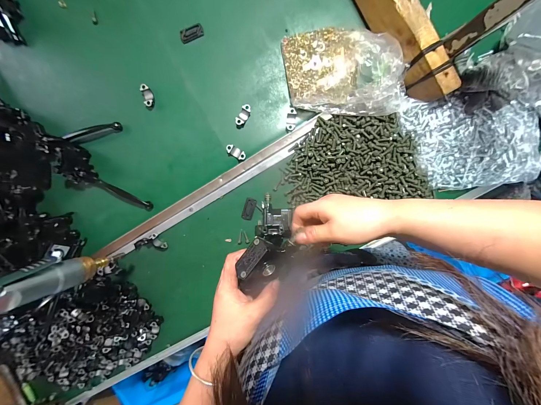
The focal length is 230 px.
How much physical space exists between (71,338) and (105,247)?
23.1 centimetres

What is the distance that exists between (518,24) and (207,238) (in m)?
0.678

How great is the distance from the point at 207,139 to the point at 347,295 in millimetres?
418

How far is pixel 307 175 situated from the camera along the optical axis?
18.92 inches

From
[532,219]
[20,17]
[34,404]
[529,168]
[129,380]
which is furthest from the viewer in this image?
[129,380]

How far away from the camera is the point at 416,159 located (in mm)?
448

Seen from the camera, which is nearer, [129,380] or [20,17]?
[20,17]

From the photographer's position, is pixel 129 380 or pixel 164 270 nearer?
pixel 164 270

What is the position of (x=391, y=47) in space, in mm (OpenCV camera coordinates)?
(190, -244, 361)

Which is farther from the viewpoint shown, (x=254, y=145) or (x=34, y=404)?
(x=34, y=404)

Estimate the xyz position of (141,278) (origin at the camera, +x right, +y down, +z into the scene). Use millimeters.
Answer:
(-311, 184, 556)

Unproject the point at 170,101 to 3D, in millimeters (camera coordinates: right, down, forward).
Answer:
(-214, -214, 488)

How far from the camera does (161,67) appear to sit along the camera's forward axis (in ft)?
1.581

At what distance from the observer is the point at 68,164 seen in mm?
471

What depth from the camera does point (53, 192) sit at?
0.535m

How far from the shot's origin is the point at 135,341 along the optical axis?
0.565 meters

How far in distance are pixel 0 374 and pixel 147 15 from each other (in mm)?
930

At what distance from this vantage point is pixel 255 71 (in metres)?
0.475

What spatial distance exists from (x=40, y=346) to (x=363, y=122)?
2.920ft

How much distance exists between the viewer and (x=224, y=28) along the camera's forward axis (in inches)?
18.20

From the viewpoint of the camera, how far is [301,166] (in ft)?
1.566

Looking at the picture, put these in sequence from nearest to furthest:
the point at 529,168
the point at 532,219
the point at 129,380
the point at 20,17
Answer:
the point at 532,219
the point at 529,168
the point at 20,17
the point at 129,380

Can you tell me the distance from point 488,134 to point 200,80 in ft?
1.827
